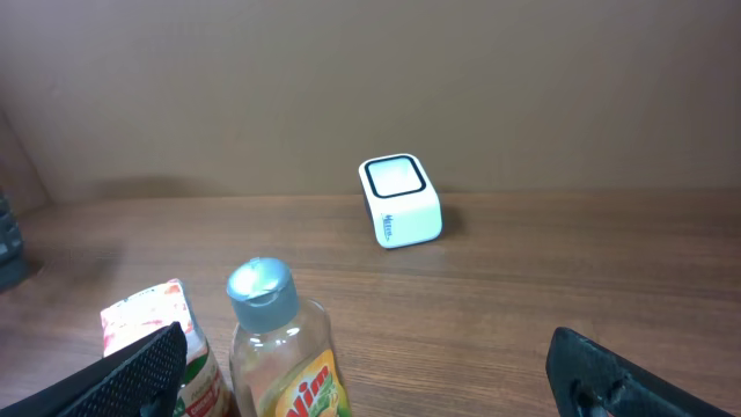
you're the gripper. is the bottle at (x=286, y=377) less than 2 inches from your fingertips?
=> no
